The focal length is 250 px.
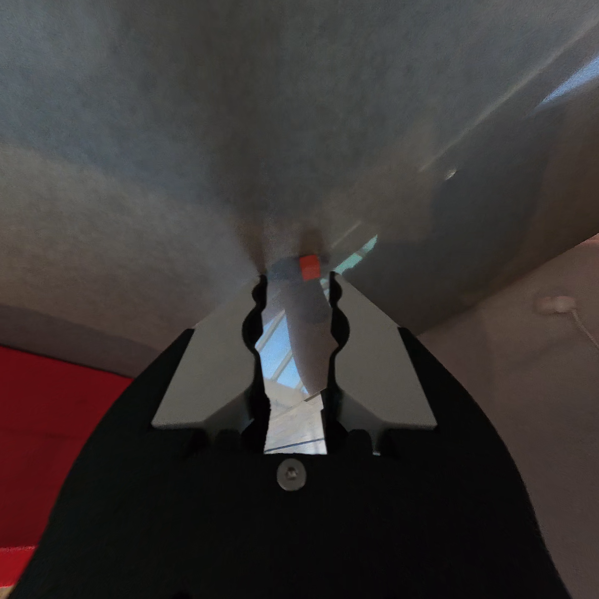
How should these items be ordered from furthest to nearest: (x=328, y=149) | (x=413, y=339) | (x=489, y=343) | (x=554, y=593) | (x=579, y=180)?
(x=489, y=343), (x=579, y=180), (x=328, y=149), (x=413, y=339), (x=554, y=593)

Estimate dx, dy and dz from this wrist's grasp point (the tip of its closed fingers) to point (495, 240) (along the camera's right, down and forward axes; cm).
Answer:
(12.7, -2.4, 0.9)

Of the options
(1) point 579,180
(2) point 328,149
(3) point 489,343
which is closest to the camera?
(2) point 328,149

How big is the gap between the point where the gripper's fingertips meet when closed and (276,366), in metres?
0.108

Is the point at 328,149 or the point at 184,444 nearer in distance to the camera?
the point at 184,444

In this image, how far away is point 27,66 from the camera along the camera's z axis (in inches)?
3.34

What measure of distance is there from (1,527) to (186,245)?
158mm

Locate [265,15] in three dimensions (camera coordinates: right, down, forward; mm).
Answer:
(-12, -95, 84)

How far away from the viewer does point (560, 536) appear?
0.440ft

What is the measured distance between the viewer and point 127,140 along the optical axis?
0.102 m

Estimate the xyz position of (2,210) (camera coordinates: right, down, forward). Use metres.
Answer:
(-0.134, -0.040, 0.113)

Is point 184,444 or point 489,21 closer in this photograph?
point 184,444

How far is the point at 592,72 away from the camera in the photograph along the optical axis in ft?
0.350

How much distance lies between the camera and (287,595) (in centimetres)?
3.7

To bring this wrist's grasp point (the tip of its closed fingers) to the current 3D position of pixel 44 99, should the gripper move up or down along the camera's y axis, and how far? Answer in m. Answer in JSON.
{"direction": "up", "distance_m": 0.058}

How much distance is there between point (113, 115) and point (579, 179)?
0.231 metres

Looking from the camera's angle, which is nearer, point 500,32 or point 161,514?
point 161,514

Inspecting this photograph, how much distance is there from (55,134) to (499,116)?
0.188 meters

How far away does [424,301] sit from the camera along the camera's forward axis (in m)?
0.193

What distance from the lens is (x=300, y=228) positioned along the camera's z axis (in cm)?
13.9

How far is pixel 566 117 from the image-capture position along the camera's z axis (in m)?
0.117

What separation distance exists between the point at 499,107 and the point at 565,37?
26 millimetres

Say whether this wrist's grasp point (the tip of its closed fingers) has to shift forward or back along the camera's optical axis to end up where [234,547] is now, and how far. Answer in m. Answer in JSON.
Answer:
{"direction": "back", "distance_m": 0.111}

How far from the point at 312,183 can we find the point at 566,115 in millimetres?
121

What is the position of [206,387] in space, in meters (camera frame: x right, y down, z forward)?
(-0.027, 0.025, 0.072)

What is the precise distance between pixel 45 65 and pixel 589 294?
0.286 meters

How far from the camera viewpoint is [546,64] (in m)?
0.103
